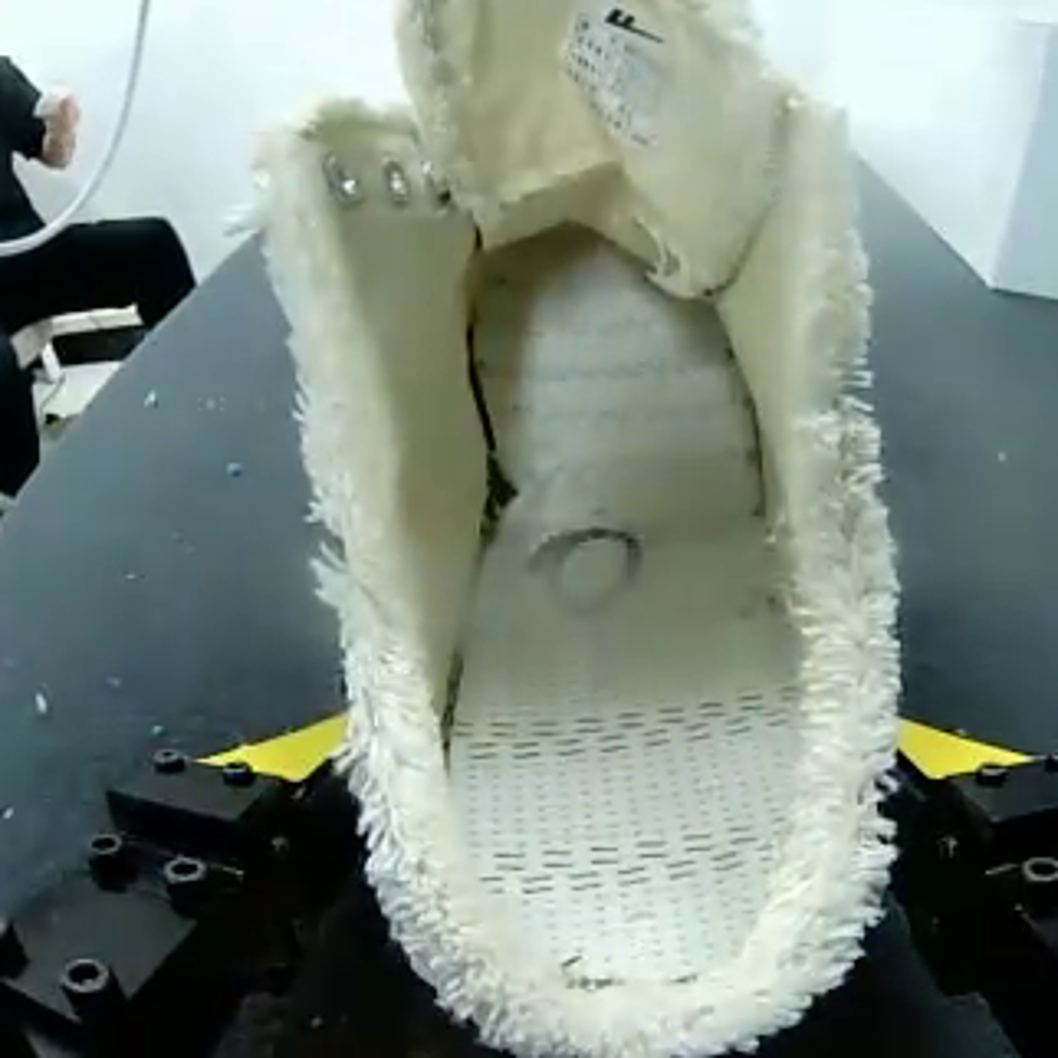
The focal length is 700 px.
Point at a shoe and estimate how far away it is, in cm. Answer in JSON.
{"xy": [606, 570], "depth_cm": 14.1}
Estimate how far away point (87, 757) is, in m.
0.10
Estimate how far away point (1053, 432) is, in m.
0.21
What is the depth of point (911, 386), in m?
0.23
